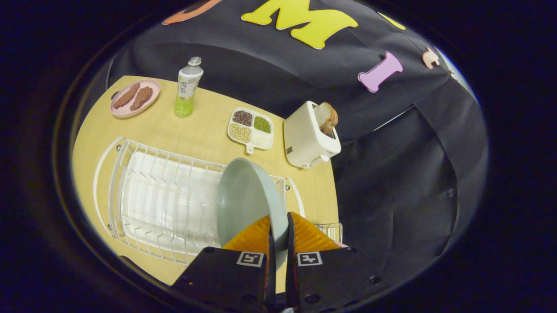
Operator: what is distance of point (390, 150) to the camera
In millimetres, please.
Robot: From the lens, point (390, 150) is about 670 millimeters away.
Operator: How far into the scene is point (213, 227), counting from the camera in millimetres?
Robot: The estimated depth of point (213, 227) from the camera is 270 millimeters.
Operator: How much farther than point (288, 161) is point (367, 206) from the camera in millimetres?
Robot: Point (367, 206) is more remote from the camera than point (288, 161) by 150 millimeters.
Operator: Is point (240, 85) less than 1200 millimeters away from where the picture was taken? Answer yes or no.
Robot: yes
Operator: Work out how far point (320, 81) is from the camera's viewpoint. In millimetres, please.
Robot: From the viewpoint of this photo, point (320, 81) is 520 millimeters away.
